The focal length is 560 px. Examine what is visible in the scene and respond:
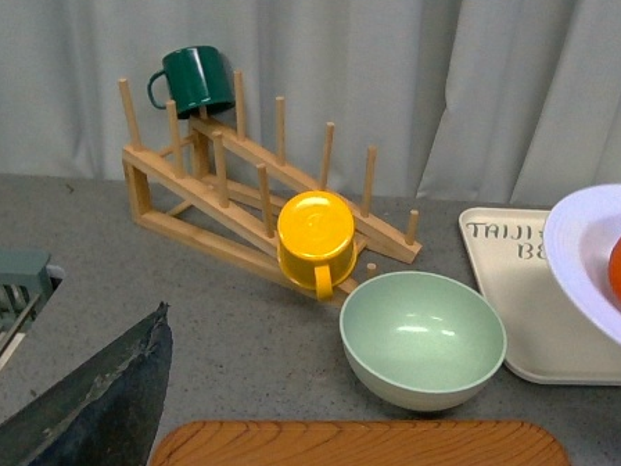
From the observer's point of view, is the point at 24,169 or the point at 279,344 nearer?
the point at 279,344

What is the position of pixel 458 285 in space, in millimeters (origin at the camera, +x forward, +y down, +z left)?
(490, 47, -133)

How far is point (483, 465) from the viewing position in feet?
1.293

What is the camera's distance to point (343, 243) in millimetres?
472

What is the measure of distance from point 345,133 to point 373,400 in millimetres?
345

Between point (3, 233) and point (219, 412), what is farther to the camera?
point (3, 233)

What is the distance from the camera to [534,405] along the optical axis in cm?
45.2

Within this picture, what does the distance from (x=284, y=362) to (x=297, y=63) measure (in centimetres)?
35.0

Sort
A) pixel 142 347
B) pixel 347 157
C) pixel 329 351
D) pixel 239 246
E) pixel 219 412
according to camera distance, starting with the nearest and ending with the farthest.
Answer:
pixel 142 347 → pixel 219 412 → pixel 329 351 → pixel 239 246 → pixel 347 157

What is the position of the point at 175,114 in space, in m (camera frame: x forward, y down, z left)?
(0.612, -0.129, 0.146)

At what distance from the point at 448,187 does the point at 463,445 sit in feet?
1.256

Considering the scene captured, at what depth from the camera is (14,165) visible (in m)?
0.748

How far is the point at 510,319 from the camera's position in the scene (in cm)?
53.6

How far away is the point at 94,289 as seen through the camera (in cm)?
57.2

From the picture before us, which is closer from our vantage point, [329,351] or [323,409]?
[323,409]

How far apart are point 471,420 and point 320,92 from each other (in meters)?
0.411

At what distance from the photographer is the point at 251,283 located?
1.900 feet

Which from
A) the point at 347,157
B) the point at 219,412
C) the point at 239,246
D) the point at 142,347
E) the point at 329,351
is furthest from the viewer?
the point at 347,157

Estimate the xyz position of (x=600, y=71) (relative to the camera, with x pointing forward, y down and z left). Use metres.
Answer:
(0.614, -0.186, -0.335)

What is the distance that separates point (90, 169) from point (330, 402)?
19.23 inches

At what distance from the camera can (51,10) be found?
2.117 feet

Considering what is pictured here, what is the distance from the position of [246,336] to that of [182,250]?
15.8 centimetres

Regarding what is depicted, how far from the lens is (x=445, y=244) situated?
0.643m
